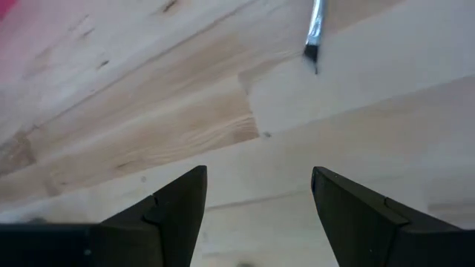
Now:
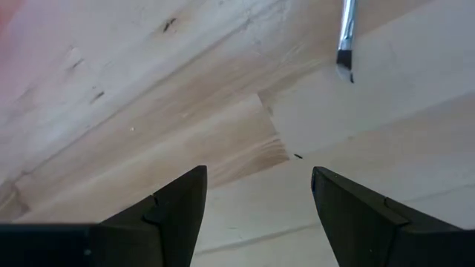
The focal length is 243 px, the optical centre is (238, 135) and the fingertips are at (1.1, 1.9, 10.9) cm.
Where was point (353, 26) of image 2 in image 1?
[321, 25]
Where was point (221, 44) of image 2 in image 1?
[215, 26]
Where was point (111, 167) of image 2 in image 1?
[110, 128]
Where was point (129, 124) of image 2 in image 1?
[128, 91]
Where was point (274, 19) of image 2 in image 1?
[259, 10]
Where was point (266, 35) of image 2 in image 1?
[251, 23]
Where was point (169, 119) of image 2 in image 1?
[164, 89]
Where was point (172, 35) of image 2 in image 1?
[172, 15]
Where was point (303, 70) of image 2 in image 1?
[279, 58]
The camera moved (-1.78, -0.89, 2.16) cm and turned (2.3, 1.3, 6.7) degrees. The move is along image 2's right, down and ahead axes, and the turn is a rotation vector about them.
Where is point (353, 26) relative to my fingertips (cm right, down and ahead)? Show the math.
In image 1: (321, 25)
Lens distortion: small
With the camera's turn undone = (321, 25) rotated by (-2.3, -1.3, -6.7) degrees = (301, 29)
Disparity in x = 301 − 353 = -52 px
Pixels from centre = 301 − 238 = 63 px
Depth = (focal length × move right − pixels from centre × move ahead) ÷ disparity = (243 × (-1.78) − 63 × 2.16) ÷ (-52) = (-432.54 − 136.08) ÷ (-52) = -568.62 ÷ (-52) = 10.9 cm
Right of the camera = (x − centre x) × depth ÷ focal length = (353 − 238) × 10.9 ÷ 243 = 5.2 cm
Down from the camera = (y − centre y) × depth ÷ focal length = (26 − 135) × 10.9 ÷ 243 = -4.9 cm
Offset = (right, down, depth) − fingertips = (5.2, -4.9, 10.9) − (1.1, 1.9, 10.9) = (4.1, -6.8, 0.0) cm
Between the fingers? no
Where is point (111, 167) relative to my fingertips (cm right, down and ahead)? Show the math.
In image 1: (110, 128)
Lens distortion: small
With the camera's turn undone = (110, 128) rotated by (-2.3, -1.3, -6.7) degrees = (103, 153)
Disparity in y = 153 − 167 = -14 px
Pixels from centre = 153 − 135 = 18 px
Depth = (focal length × move down − pixels from centre × move ahead) ÷ disparity = (243 × (-0.89) − 18 × 2.16) ÷ (-14) = (-216.27 − 38.88) ÷ (-14) = -255.15 ÷ (-14) = 18.2 cm
Right of the camera = (x − centre x) × depth ÷ focal length = (111 − 238) × 18.2 ÷ 243 = -9.5 cm
Down from the camera = (y − centre y) × depth ÷ focal length = (167 − 135) × 18.2 ÷ 243 = 2.4 cm
Offset = (right, down, depth) − fingertips = (-9.5, 2.4, 18.2) − (1.1, 1.9, 10.9) = (-10.6, 0.5, 7.3) cm
Between the fingers? no
